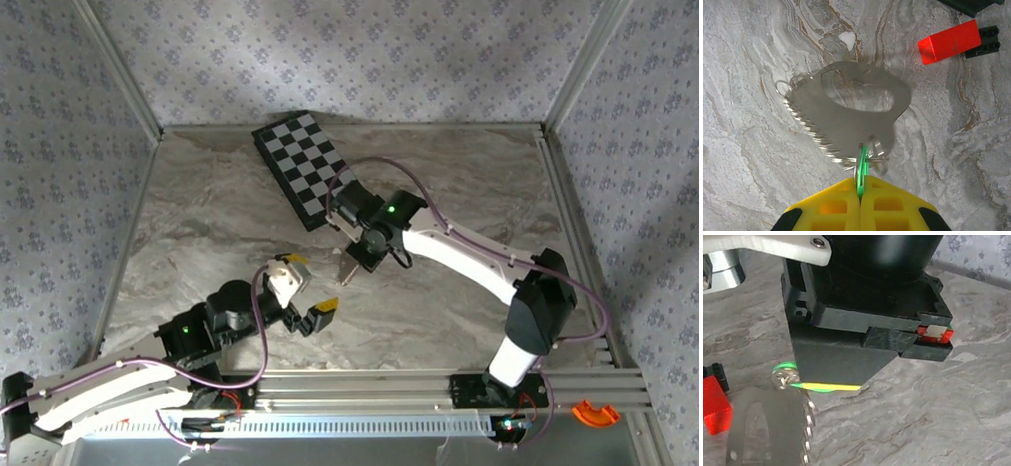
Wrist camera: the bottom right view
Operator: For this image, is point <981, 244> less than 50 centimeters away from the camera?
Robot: nope
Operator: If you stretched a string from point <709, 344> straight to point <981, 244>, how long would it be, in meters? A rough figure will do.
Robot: roughly 0.54 meters
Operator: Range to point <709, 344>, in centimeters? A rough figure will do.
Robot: roughly 50 centimeters
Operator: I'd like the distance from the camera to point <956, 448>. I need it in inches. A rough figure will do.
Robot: roughly 14 inches
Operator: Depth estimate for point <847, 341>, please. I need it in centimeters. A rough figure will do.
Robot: roughly 18 centimeters
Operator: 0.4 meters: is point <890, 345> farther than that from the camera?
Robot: nope
